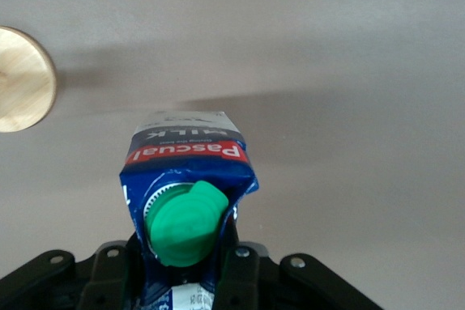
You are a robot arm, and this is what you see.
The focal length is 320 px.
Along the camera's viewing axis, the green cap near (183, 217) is 0.121 meters out.
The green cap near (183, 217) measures 0.028 meters across.
